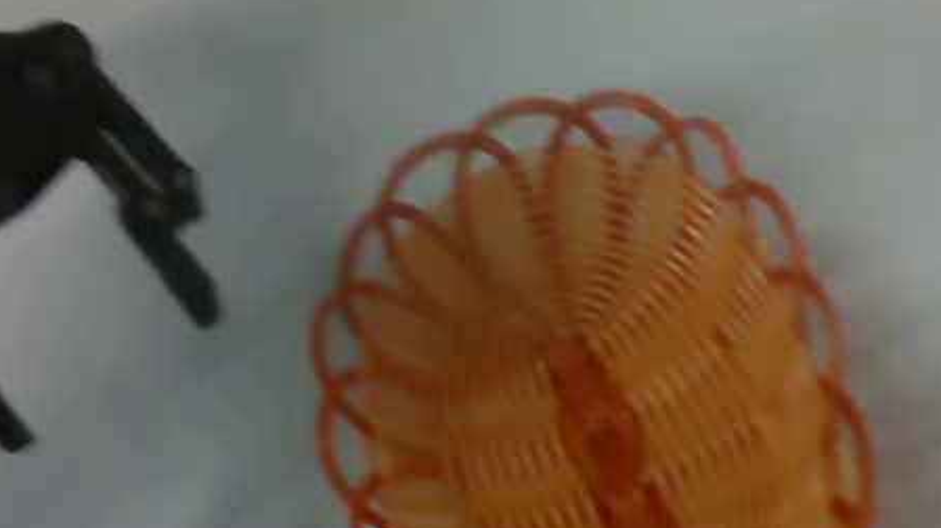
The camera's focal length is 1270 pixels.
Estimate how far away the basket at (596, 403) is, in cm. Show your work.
Physical size ~ 12.9 cm
Edge pixels: (350, 510), (841, 338)
Size in pixels = sqrt((841 - 350)**2 + (510 - 338)**2) = 520 px
Distance = focal length * physical size / size in pixels = 1270 * 12.9 / 520 = 31.5 cm
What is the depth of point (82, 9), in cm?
49.8
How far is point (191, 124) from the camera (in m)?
0.445
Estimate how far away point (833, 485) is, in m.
0.269
